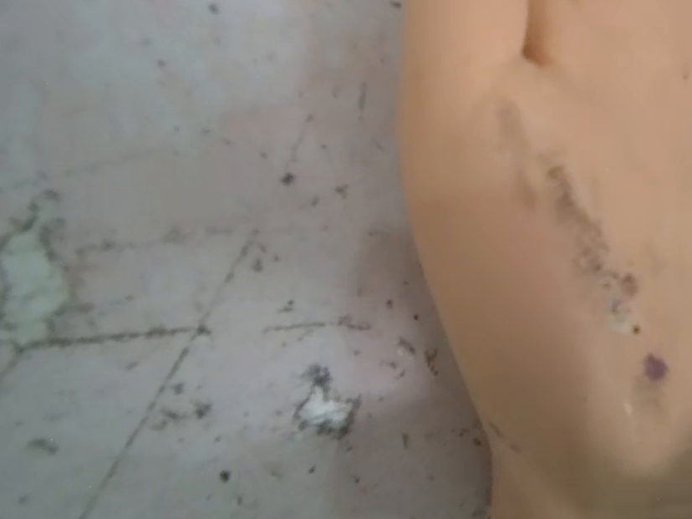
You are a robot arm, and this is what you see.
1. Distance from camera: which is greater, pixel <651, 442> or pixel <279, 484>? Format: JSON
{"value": "pixel <279, 484>"}
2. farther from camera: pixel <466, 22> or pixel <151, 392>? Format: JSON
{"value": "pixel <151, 392>"}
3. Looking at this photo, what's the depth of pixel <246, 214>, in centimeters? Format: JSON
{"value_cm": 9.3}
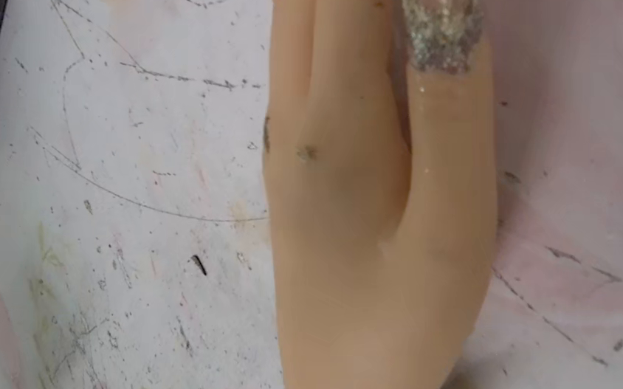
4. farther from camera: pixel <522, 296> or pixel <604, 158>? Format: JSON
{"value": "pixel <522, 296>"}
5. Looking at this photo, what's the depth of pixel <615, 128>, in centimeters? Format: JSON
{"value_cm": 10.7}
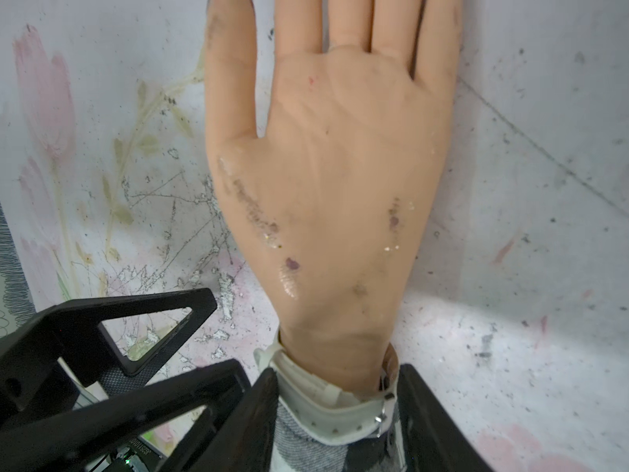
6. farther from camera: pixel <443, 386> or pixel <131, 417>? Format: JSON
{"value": "pixel <443, 386>"}
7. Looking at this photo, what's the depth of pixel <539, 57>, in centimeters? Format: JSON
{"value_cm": 8.1}
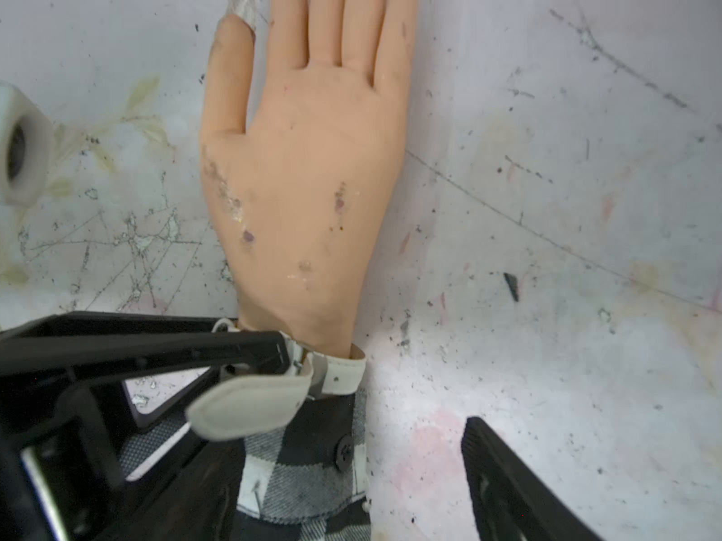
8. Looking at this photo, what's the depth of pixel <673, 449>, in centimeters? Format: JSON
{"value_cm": 12.7}
